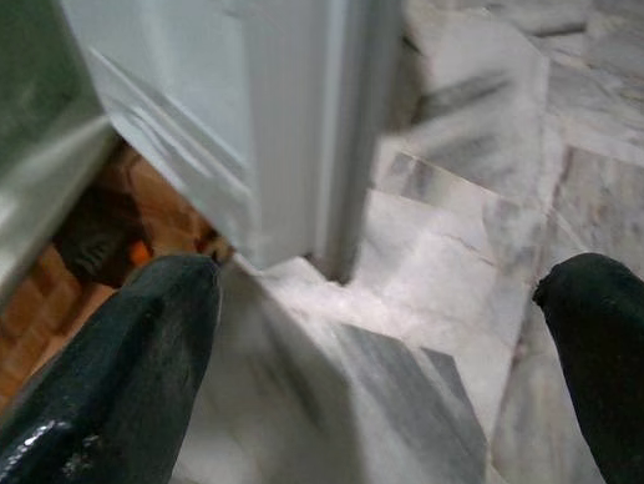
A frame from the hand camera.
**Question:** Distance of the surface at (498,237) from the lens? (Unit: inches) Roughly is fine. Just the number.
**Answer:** 40

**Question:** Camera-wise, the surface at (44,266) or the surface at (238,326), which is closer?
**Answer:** surface at (44,266)

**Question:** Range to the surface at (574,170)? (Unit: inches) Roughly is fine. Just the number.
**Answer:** 45

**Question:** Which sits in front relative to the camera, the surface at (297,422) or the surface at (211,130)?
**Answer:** surface at (211,130)

